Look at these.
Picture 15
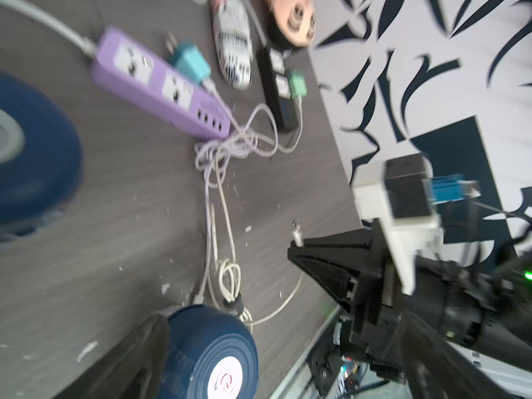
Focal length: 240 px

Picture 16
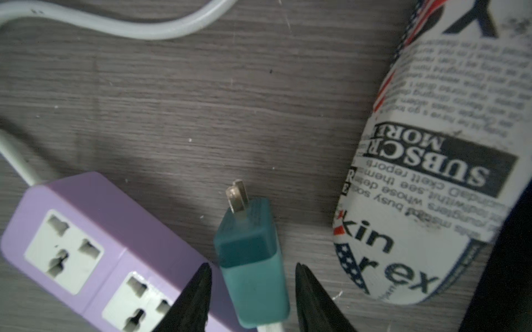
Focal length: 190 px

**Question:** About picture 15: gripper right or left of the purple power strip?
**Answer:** right

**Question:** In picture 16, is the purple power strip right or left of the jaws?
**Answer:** left

